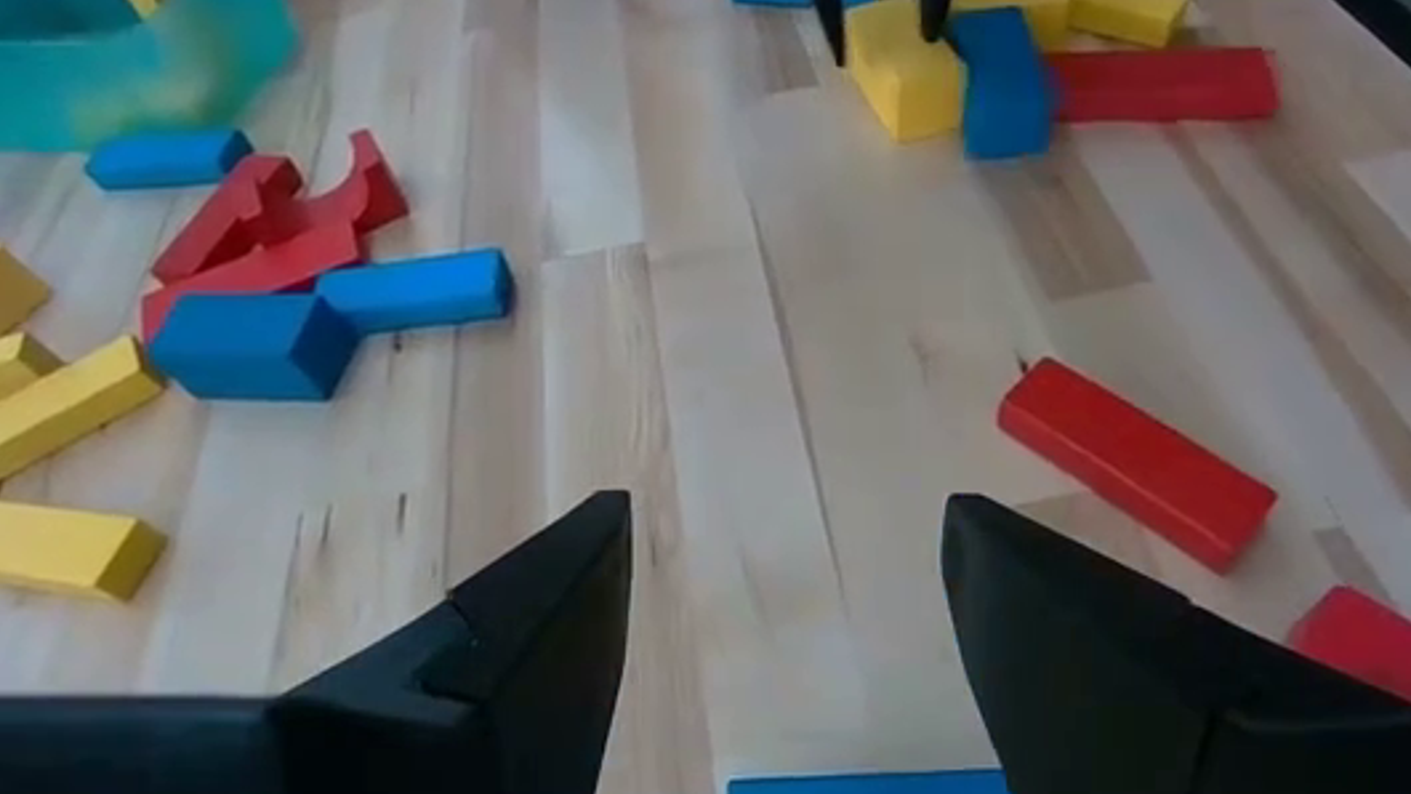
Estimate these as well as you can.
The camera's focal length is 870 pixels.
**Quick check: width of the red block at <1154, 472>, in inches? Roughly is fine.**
1in

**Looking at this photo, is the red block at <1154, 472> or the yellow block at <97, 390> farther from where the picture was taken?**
the yellow block

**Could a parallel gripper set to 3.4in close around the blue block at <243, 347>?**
yes

